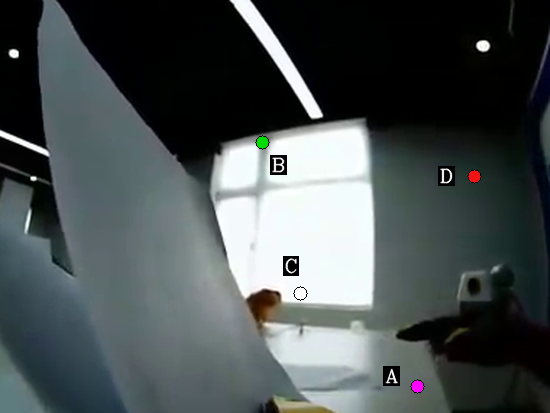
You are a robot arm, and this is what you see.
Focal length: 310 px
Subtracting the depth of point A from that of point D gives 1.91 m.
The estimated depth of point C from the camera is 2.57 m.
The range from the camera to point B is 3.28 m.
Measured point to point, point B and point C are 1.64 m apart.
